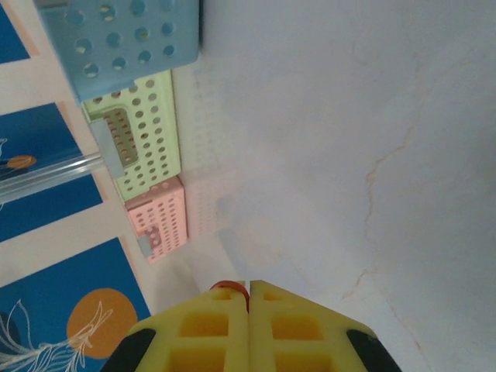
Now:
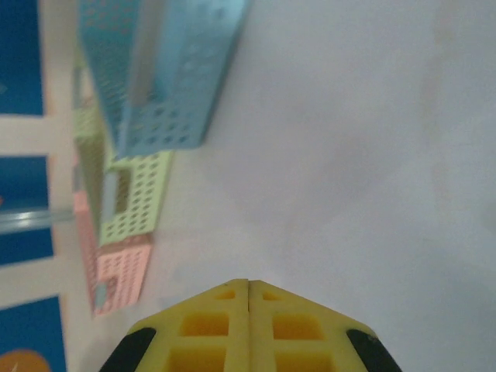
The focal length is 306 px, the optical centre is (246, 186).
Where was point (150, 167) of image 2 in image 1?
[149, 100]
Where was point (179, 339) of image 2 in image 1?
on the gripper
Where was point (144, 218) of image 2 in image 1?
[164, 162]
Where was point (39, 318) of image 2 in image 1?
[108, 260]
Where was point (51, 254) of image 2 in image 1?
[101, 199]
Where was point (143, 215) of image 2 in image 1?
[162, 159]
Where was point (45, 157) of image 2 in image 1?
[55, 106]
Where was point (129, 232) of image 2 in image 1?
[152, 180]
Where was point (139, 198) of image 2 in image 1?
[149, 141]
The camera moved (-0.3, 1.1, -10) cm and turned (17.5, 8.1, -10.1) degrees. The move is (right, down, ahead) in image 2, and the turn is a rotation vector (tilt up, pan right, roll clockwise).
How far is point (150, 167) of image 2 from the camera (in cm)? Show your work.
Same point in image 1: (149, 100)
Lens distortion: small
Corrected for the turn = (149, 100) rotated by (-17.5, -8.1, 10.1) degrees = (114, 174)
Shift in x = 114 - 150 = -36 px
Pixels from centre = 114 - 246 = -132 px
Depth = (focal length * move right - pixels from centre * move ahead) / shift = (306 * (-0.3) - (-132) * (-10)) / (-36) = (-91.8 - 1320) / (-36) = -1411.8 / (-36) = 39.2 cm
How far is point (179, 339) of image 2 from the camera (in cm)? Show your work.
Same point in image 1: it moves with the camera, so can't triangulate
Depth ~ 6.0 cm
